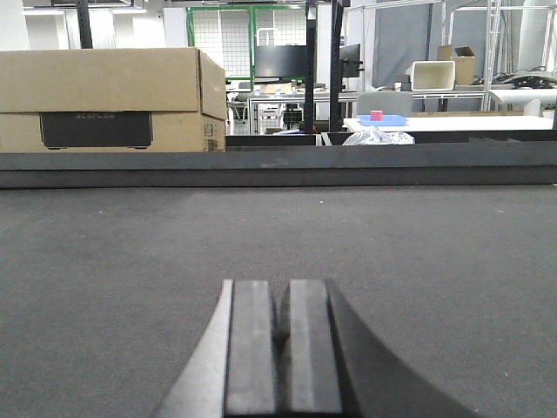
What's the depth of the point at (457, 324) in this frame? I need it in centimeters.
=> 42.3 centimeters.
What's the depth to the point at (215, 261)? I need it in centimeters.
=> Depth: 57.7 centimeters.
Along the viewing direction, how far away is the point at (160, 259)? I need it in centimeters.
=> Approximately 59.3 centimeters.
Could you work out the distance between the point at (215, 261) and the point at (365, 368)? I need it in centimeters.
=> 51.1 centimeters
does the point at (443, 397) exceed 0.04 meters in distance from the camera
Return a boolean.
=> true
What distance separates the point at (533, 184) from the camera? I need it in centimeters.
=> Roughly 88.0 centimeters.
